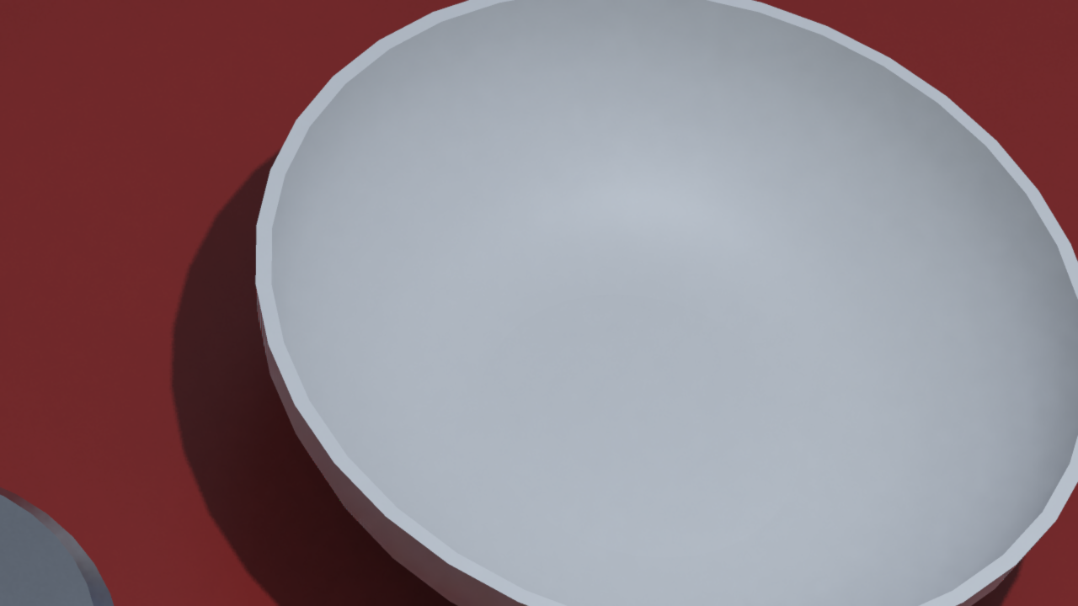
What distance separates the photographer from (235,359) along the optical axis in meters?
0.736

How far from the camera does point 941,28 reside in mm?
833

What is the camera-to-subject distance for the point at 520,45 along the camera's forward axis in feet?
2.487

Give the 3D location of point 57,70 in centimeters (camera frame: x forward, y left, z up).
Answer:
(77.6, 10.1, 4.9)

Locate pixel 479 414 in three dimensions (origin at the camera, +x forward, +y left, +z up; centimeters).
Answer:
(73.3, 1.2, -2.2)

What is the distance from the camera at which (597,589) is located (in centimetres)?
71.0

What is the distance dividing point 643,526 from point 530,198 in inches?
3.17

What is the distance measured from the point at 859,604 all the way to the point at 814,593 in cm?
1.1

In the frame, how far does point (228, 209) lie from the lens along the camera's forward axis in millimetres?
760

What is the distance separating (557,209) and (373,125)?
47 millimetres

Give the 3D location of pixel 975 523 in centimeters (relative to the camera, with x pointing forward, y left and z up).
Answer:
(71.7, -8.5, -4.3)

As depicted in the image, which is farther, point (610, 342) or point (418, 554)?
point (610, 342)

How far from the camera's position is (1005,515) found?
713 mm

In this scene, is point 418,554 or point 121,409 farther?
point 121,409

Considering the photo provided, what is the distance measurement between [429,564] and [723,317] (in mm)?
122

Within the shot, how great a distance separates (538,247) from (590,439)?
0.161 ft

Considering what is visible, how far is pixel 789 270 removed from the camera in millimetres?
767

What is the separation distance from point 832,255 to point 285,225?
12.2 cm

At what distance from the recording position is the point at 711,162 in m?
0.772

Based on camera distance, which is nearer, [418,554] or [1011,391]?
[418,554]

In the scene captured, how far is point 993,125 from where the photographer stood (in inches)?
32.15
